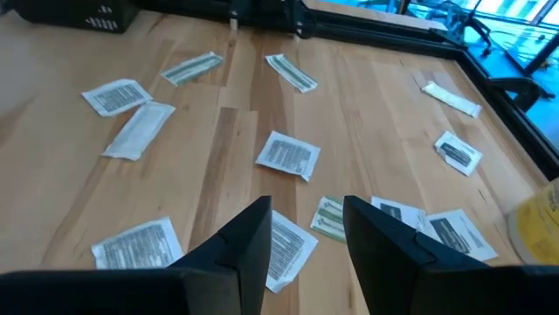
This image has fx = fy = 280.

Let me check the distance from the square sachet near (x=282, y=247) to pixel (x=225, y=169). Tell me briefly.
9.4 centimetres

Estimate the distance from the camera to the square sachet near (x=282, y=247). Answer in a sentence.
The camera is 23.4 centimetres from the square sachet near (x=282, y=247).

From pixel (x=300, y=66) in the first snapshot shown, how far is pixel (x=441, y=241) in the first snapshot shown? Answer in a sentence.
That's roughly 29.7 centimetres.

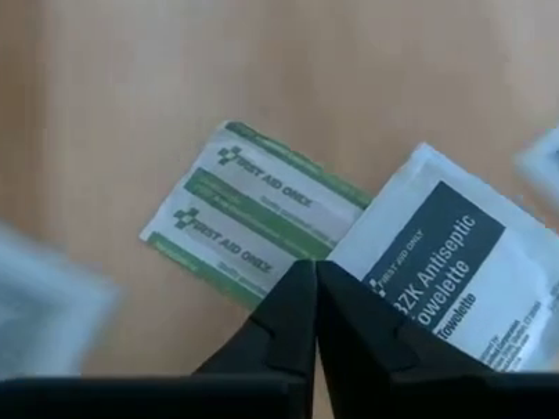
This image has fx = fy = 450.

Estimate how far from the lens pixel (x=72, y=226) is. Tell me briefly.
Close to 10.5 centimetres.

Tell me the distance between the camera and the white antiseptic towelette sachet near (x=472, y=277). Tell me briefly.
Approximately 11.0 centimetres.

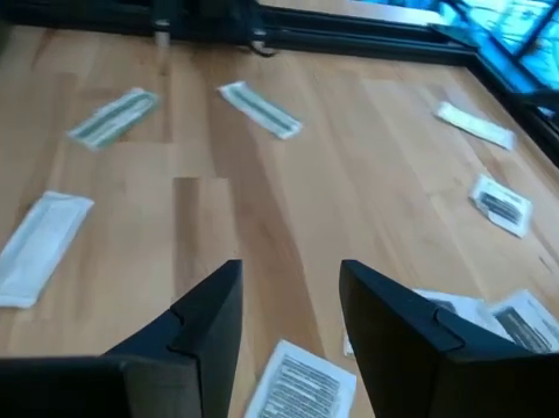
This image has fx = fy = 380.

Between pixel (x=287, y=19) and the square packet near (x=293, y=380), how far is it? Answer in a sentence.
They're about 43.6 centimetres apart.

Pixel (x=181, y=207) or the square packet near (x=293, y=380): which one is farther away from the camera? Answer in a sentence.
It would be pixel (x=181, y=207).

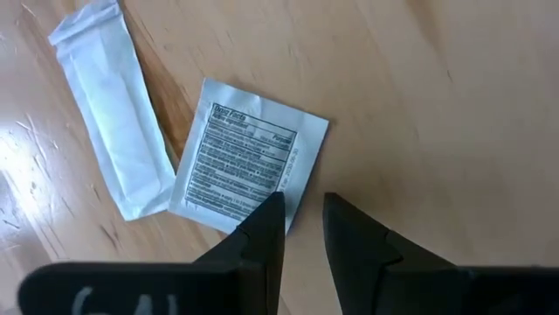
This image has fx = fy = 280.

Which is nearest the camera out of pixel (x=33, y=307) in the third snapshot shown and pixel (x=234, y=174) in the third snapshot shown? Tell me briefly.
Looks like pixel (x=33, y=307) in the third snapshot shown.

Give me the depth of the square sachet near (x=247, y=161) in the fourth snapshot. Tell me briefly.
Somewhere near 11.1 centimetres.

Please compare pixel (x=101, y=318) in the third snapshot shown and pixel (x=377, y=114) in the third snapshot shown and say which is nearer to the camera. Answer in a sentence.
It looks like pixel (x=101, y=318) in the third snapshot shown is nearer.

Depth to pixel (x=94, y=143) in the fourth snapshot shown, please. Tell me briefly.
Roughly 12.2 centimetres.

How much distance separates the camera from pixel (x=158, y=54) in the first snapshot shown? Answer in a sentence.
It's about 38.9 centimetres away.

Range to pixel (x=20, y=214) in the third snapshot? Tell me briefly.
Depth: 24.3 centimetres.

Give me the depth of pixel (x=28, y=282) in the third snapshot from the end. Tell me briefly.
Approximately 10.1 centimetres.

